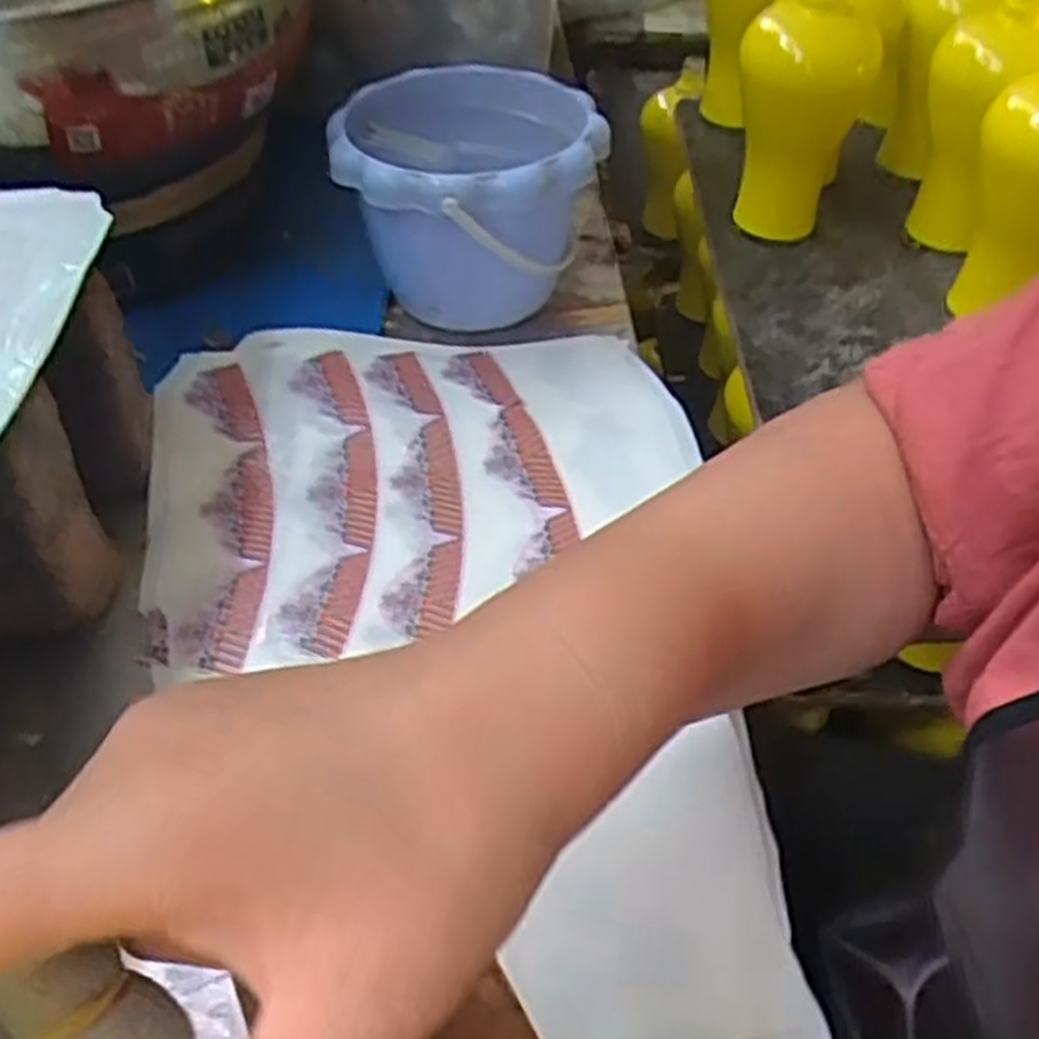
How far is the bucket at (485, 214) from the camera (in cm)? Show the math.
Endpoints: (328, 150), (610, 150)
Actual span: about 17.2 cm
Span in the image = 610 - 328 = 282 px
Focal length: about 980 px
Depth = focal length * actual span / span in the image = 980 * 17.2 / 282 = 59.8 cm
